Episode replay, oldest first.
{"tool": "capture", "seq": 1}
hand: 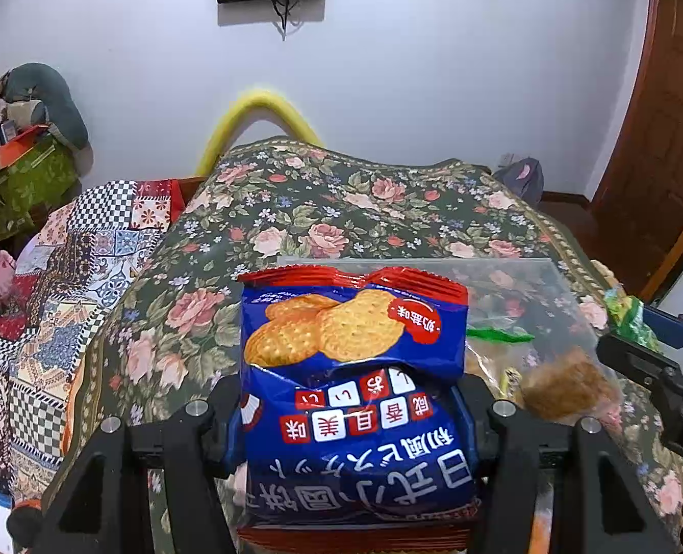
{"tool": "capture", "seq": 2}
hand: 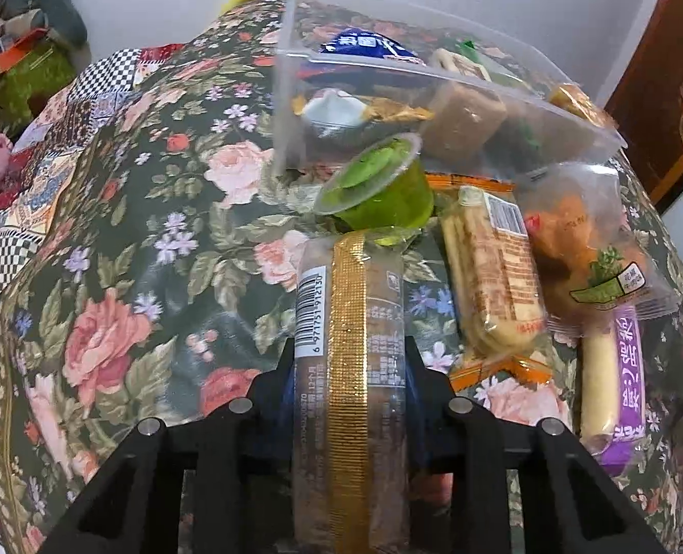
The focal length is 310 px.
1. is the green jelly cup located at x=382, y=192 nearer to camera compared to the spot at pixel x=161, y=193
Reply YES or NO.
YES.
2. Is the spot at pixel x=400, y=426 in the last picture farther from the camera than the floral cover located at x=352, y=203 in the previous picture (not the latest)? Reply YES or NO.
NO.
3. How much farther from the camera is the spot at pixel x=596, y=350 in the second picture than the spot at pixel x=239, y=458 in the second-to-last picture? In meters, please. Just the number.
0.046
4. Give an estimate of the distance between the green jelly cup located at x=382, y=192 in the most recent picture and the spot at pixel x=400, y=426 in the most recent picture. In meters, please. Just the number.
0.086
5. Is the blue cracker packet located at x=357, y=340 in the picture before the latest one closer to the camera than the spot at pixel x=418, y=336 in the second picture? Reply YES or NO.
YES.
